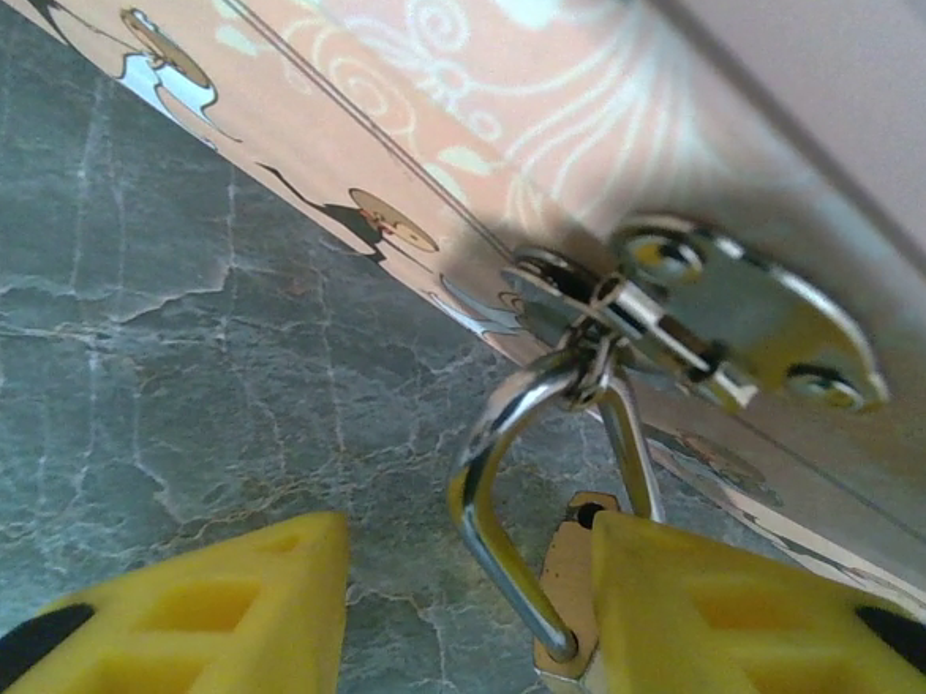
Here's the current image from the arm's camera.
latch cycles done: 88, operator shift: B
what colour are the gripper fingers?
The gripper fingers are yellow.
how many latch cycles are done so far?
88 cycles
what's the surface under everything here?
Dark green-grey veined stone-look surface
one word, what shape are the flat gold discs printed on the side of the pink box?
Oval
relative position of the brass padlock near (564, 592) wrt fingertips in gripper coords
(in cm)
1.5 to the right, 1.3 down, 0.1 forward
